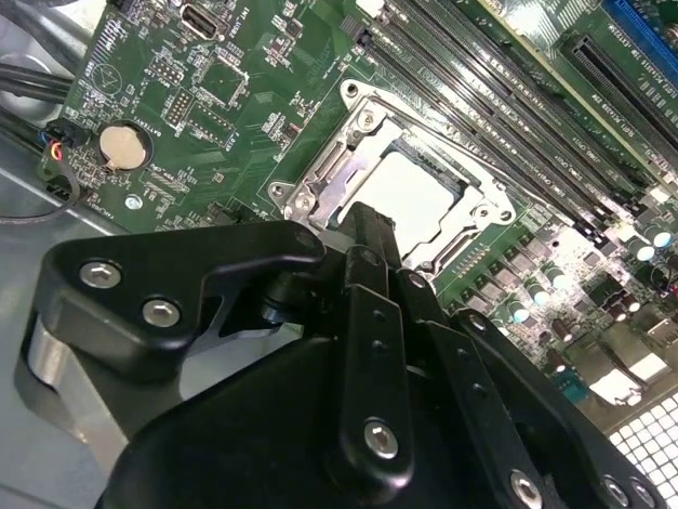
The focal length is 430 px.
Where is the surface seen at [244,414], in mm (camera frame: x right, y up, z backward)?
(-14, -24, -65)

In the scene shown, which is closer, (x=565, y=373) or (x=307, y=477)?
(x=307, y=477)

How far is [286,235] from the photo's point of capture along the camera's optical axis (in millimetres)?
110

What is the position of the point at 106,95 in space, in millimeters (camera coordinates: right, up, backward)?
(-101, 69, -183)

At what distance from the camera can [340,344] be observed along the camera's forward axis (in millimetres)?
83

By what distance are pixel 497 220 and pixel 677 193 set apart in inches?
3.37

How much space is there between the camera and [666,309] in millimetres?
221

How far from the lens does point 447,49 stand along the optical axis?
0.562 feet

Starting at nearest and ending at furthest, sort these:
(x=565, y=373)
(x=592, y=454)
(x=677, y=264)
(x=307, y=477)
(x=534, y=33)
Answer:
(x=307, y=477), (x=592, y=454), (x=534, y=33), (x=677, y=264), (x=565, y=373)

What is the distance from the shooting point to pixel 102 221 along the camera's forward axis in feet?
0.69

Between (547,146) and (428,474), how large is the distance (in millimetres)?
169

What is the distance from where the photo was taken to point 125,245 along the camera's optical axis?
3.15 inches

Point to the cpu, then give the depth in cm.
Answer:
(409, 193), 19.5 cm

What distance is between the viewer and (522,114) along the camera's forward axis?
18.4 cm

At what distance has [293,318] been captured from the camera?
0.365 ft

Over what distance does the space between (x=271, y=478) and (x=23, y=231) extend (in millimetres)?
177

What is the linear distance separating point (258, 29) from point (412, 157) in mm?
83

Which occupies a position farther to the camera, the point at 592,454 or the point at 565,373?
the point at 565,373
